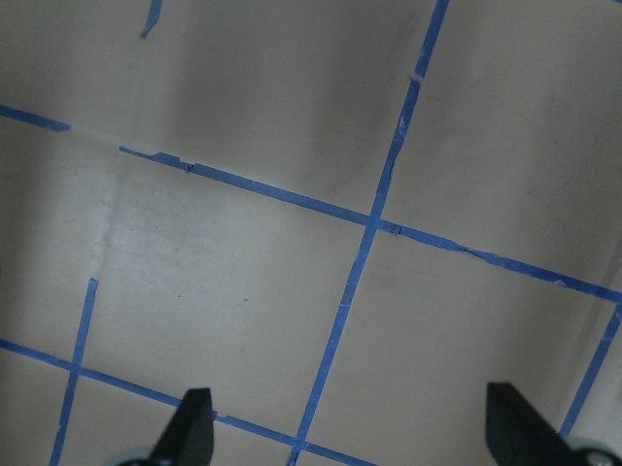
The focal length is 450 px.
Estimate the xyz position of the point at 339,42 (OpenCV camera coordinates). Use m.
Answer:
(0.023, -0.168, 0.397)

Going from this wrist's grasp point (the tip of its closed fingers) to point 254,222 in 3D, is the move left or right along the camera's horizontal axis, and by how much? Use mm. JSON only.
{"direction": "left", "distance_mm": 68}

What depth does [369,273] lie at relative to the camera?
16.83 inches

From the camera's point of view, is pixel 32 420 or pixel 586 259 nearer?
pixel 586 259

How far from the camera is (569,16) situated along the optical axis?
0.377 meters

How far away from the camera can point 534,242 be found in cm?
40.9

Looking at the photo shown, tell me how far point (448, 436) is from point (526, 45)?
0.370 meters

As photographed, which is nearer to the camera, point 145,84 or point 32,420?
point 145,84

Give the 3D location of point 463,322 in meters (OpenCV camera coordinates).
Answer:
(0.142, 0.085, 0.427)

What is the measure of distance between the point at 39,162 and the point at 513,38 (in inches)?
17.79

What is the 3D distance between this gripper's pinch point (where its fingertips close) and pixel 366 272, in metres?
0.271

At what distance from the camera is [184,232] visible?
0.438 meters

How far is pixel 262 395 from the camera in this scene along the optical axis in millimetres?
457

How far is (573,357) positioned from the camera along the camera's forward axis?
422 millimetres

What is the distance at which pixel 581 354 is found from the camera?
42.1 centimetres

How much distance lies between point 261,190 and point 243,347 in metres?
0.157

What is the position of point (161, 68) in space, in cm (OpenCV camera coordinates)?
(-13.9, -15.1, 41.4)

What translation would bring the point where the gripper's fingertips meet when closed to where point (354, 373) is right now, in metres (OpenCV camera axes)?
(0.029, 0.081, 0.285)

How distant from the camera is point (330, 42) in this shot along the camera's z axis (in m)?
0.398

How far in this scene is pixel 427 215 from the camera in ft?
1.359

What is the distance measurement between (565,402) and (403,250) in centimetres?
21.3

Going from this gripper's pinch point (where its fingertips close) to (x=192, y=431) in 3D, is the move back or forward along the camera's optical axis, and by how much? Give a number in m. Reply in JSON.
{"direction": "back", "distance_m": 0.038}

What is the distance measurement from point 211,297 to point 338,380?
150 millimetres

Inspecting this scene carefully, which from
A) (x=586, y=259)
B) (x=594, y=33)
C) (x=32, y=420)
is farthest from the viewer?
(x=32, y=420)

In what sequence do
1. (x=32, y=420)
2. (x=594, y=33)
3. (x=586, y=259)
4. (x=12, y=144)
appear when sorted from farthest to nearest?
(x=32, y=420) → (x=12, y=144) → (x=586, y=259) → (x=594, y=33)

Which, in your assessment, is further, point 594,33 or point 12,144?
point 12,144

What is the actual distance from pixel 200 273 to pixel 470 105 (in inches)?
11.59
